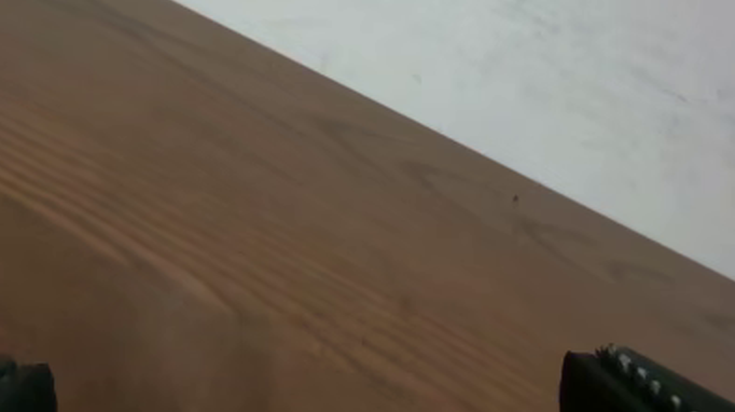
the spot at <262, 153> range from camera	0.44 metres.
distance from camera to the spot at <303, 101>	0.54 metres.
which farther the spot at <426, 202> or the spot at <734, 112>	The spot at <734, 112>.
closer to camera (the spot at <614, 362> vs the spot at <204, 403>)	The spot at <614, 362>.
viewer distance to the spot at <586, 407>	0.10 metres.
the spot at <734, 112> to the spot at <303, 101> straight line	0.40 metres.
